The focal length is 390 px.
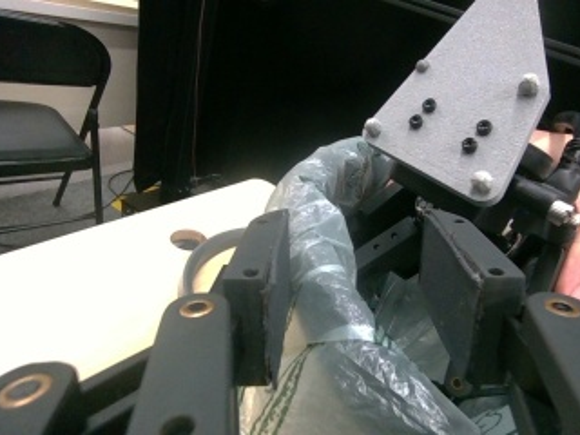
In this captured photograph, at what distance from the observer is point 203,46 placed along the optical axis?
1.417m

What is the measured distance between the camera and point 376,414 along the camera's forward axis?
105 millimetres

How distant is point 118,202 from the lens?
1687 millimetres

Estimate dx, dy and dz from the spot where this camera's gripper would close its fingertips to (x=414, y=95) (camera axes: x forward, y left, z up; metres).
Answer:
(0.030, -0.028, 0.053)

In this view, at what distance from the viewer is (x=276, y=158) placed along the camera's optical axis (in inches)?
59.74

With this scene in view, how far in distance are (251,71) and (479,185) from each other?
4.809 ft

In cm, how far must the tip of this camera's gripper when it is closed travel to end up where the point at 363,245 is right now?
8.2

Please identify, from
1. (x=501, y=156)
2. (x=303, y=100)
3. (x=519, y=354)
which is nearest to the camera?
(x=519, y=354)

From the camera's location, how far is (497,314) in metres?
0.069

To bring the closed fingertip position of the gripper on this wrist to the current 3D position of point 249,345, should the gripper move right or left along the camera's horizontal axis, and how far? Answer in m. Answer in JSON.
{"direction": "left", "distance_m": 0.026}

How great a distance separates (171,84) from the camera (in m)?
1.423

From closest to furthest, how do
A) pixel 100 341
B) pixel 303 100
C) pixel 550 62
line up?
pixel 100 341 → pixel 550 62 → pixel 303 100

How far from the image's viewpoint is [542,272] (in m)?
0.139

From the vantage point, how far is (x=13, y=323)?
378 millimetres

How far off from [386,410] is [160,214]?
1.737 feet

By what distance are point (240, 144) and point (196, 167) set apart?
0.229 meters

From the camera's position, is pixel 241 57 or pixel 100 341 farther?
pixel 241 57

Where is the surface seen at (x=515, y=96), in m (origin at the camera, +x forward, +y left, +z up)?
(0.123, -0.074, 0.039)

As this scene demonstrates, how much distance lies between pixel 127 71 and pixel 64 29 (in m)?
0.759

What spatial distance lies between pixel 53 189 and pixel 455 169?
1835 millimetres

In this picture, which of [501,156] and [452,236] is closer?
[452,236]

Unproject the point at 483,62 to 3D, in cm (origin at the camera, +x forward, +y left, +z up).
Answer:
(13.3, -6.8, 5.5)

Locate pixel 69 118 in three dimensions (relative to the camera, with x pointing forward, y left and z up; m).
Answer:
(1.511, 0.810, 0.366)

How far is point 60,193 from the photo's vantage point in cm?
154.7

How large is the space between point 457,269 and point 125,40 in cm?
177.7

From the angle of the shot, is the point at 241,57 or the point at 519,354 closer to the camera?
the point at 519,354

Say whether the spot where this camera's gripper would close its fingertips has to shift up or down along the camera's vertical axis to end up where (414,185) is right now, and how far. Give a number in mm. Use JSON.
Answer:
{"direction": "up", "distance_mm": 21}
